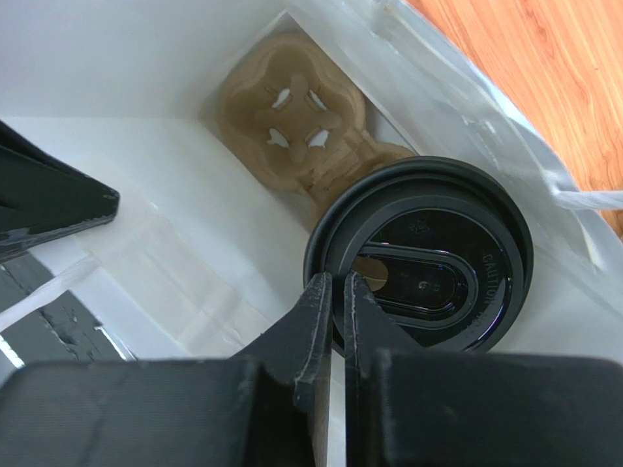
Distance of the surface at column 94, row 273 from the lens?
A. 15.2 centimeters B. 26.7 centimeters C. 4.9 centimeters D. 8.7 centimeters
A.
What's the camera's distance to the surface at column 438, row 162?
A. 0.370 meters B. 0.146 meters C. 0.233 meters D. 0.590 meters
B.
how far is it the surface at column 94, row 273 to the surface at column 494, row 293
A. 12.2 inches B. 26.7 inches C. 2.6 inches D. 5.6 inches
D.
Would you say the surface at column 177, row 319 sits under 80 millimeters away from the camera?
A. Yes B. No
B.
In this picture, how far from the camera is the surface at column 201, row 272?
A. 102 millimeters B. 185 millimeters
B.
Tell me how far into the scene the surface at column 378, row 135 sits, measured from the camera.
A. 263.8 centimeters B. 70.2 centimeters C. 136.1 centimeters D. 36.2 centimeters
D.
